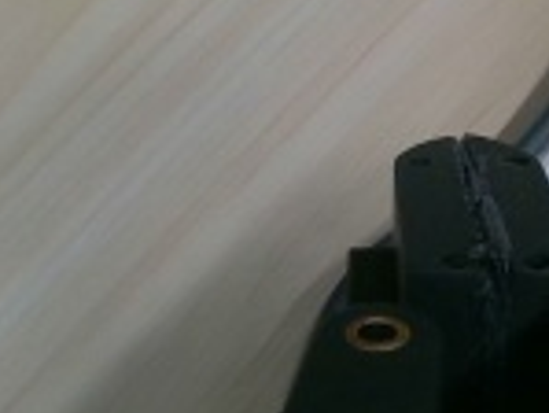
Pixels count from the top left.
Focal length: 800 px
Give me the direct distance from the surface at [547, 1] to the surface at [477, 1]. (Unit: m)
Roughly 0.016 m in a straight line.

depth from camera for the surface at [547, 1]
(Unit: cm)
It's about 16.4 cm away.

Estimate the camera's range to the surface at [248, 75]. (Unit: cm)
It's 15.4 cm away.

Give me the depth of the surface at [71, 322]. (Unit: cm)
I'd estimate 13.6 cm.

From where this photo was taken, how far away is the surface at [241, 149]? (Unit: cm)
14.9 cm or so.

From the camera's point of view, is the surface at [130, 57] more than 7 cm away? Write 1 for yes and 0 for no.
1

